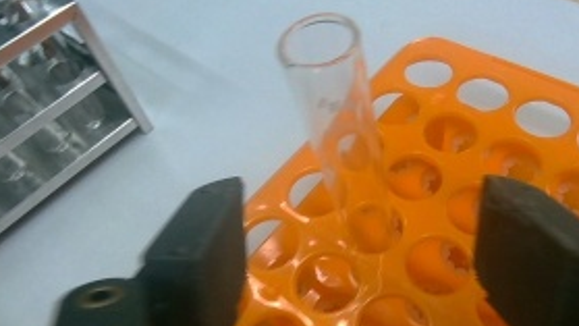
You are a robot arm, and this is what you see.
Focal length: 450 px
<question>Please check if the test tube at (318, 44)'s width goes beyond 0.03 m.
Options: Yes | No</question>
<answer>No</answer>
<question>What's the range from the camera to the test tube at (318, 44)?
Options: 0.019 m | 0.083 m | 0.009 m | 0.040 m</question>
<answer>0.083 m</answer>
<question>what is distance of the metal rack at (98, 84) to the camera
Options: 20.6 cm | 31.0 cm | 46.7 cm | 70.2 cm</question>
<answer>20.6 cm</answer>
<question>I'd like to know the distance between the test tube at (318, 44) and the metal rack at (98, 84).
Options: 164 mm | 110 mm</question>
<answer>164 mm</answer>
